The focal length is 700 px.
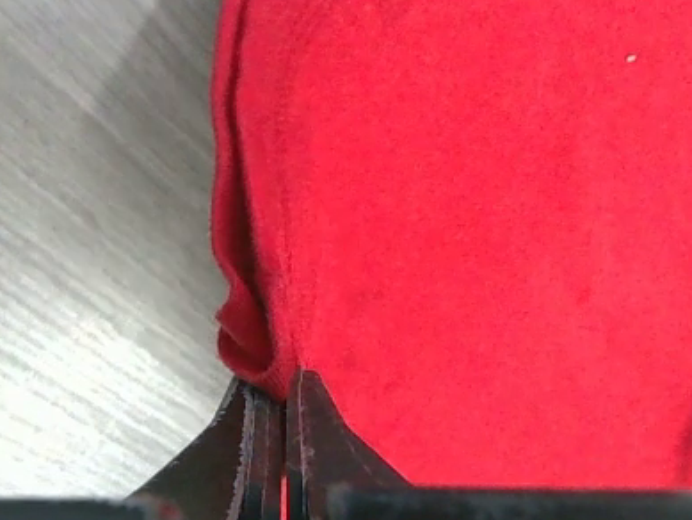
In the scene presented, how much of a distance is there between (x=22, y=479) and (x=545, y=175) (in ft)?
0.731

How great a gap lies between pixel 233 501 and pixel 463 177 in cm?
21.1

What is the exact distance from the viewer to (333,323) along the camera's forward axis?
0.247 metres

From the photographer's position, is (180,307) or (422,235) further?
(422,235)

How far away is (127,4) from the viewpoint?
0.177 m

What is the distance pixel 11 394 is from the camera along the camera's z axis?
0.635 ft

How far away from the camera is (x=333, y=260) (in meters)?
0.245

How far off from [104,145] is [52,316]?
5.1 cm

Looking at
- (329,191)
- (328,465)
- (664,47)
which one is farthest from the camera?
(664,47)

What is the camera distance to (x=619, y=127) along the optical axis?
0.301 m

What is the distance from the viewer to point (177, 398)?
8.80 inches

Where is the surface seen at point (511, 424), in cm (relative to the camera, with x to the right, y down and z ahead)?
(7.5, 7.5, 32.0)

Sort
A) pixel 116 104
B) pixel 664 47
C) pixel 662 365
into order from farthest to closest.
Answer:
pixel 662 365
pixel 664 47
pixel 116 104

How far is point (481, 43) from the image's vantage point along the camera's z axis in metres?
0.253

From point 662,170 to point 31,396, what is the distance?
0.277 meters

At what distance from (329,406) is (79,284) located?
0.364 feet

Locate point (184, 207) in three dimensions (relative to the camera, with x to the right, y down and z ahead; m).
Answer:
(-0.048, -0.015, 0.203)

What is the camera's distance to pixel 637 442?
0.382m

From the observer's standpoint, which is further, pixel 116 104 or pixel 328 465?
pixel 116 104

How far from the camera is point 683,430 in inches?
15.82

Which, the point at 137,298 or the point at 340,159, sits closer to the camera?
the point at 137,298

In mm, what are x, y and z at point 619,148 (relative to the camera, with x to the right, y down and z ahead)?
(115, -47, 306)
